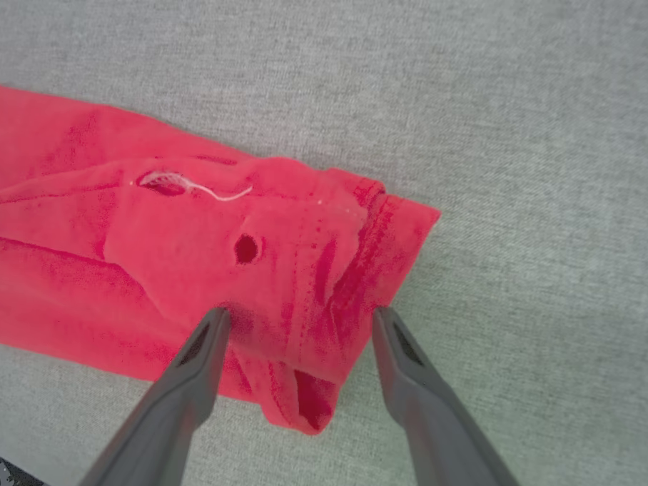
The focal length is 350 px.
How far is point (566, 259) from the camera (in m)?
0.12
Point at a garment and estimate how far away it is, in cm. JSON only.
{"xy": [52, 225], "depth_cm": 15.1}
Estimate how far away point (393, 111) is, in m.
0.14
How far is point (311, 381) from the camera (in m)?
0.13
